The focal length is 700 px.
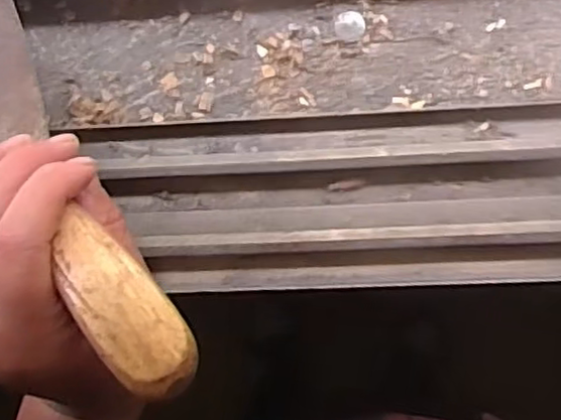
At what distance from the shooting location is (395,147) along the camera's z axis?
0.970 ft

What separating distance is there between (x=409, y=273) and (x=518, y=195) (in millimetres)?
58

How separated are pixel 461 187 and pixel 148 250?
0.136 meters

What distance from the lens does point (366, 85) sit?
332 millimetres

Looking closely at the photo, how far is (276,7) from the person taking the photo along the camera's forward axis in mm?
332

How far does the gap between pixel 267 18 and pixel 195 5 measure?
0.119 feet

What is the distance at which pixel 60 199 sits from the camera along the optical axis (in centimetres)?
23.7

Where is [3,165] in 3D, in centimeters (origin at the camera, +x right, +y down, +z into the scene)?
(-10.0, -1.6, 24.5)

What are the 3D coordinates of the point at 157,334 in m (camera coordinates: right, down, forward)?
(-0.039, 0.039, 0.221)

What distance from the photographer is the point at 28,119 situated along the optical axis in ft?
0.894

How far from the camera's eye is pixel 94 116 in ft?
1.095

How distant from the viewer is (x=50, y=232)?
234mm

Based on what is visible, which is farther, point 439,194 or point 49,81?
point 49,81

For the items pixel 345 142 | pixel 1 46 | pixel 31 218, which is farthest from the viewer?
pixel 345 142

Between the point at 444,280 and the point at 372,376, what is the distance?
0.865m

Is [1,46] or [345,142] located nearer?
[1,46]

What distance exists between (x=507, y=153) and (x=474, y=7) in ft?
0.261

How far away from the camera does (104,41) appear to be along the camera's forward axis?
0.338 metres

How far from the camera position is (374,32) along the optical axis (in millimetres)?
330

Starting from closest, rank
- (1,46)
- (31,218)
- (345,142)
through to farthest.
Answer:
(31,218) < (1,46) < (345,142)

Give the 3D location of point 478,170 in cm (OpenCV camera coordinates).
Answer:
(8.5, -1.8, 30.7)

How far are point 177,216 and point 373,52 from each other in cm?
12.1

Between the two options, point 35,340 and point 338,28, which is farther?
point 338,28
